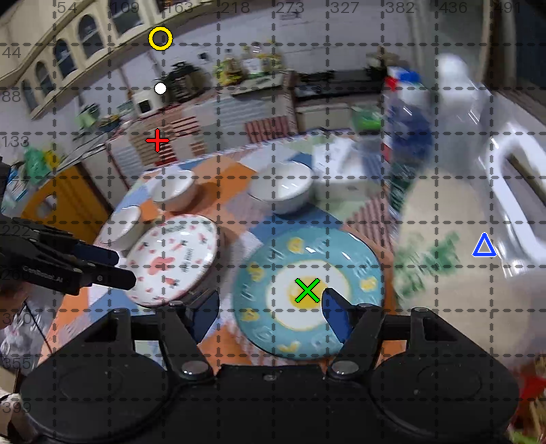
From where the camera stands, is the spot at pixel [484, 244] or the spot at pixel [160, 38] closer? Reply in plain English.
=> That's the spot at pixel [484, 244].
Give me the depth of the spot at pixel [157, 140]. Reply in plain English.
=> Its depth is about 144.7 cm.
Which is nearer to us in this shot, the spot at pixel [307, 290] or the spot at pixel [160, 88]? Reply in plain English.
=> The spot at pixel [307, 290] is the nearer one.
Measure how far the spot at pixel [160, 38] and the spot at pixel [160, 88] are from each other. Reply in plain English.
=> They're about 40.6 cm apart.
